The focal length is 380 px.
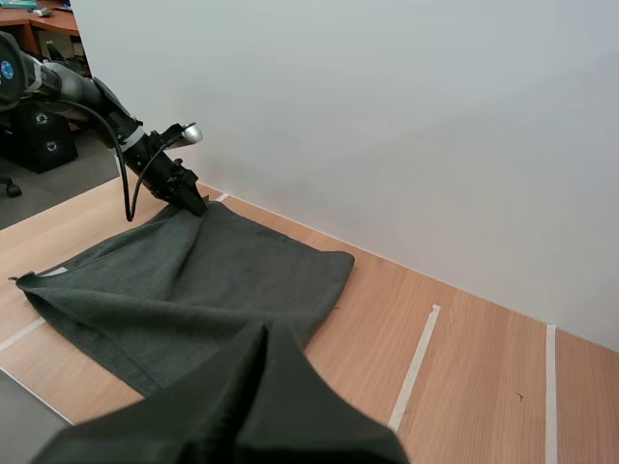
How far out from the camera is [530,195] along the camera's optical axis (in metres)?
0.480

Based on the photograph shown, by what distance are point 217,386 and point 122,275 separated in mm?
550

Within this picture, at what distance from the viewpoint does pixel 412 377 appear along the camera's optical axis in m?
0.469

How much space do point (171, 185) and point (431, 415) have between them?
1.643ft

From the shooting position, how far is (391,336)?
51.6cm

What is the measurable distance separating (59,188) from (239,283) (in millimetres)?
1871

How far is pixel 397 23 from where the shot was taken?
1.478 ft

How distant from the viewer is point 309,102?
0.562 m

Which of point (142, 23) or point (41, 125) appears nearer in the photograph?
point (142, 23)

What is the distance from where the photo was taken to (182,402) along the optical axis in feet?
0.207

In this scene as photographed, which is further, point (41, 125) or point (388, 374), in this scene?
point (41, 125)

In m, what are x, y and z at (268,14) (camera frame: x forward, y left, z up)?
(0.521, 0.063, 0.309)

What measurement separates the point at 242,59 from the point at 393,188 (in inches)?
12.13

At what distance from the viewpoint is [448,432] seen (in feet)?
1.371

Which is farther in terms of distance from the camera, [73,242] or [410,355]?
[73,242]

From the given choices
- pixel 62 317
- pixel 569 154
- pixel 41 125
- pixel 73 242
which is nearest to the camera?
pixel 569 154

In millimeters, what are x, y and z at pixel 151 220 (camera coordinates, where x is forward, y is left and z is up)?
(660, 287, 25)

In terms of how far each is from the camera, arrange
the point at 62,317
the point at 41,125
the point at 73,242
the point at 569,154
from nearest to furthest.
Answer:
the point at 569,154 → the point at 62,317 → the point at 73,242 → the point at 41,125

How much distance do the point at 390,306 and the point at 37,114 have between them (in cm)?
211.3

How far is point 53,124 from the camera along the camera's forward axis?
6.426 ft

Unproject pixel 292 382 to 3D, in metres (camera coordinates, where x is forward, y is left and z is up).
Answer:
(0.076, 0.004, -0.030)

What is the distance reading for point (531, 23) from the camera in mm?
392

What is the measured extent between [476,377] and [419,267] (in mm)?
199
